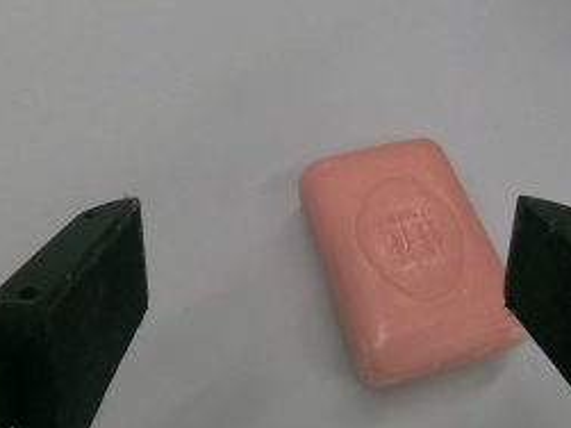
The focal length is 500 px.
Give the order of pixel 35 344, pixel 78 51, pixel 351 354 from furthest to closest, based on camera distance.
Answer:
pixel 78 51 → pixel 351 354 → pixel 35 344

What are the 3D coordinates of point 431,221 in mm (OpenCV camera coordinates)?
(47, 2, 160)

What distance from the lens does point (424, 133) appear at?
209 mm

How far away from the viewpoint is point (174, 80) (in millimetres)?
225

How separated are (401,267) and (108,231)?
0.096 meters

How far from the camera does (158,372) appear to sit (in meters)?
0.165

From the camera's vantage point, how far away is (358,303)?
0.491 ft

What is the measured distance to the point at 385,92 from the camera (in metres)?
0.220

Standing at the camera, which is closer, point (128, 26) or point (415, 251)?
point (415, 251)

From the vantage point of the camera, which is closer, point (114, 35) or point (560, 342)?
point (560, 342)

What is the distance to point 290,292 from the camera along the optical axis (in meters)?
0.177

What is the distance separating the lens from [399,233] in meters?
0.158

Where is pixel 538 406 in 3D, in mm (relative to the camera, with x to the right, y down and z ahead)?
(80, 61, 160)

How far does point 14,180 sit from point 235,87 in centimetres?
10.2

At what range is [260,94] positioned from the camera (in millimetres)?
221

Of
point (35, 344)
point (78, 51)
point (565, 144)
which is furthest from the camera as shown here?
point (78, 51)

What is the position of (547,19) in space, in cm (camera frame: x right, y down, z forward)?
(12.9, -9.6, 24.1)

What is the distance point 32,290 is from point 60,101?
178 millimetres

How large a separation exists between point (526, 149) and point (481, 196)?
3.3cm

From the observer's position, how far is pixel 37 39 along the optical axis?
9.37 inches

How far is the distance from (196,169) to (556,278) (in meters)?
0.147

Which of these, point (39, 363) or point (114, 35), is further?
point (114, 35)

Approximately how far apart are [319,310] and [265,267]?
0.025 m
